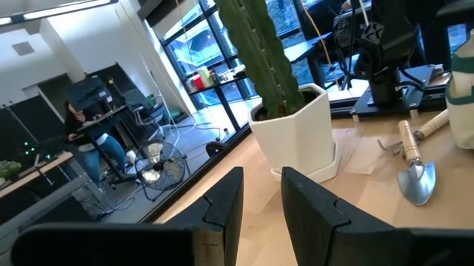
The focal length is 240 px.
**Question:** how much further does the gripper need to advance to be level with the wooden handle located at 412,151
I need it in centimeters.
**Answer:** 22.3 cm

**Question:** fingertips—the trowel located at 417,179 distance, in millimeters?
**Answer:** 306 mm

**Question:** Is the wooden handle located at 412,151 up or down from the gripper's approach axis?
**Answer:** Down

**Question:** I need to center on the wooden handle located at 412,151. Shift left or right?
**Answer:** Right

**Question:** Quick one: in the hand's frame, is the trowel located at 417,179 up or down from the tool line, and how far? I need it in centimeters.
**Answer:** Down by 10.7 cm

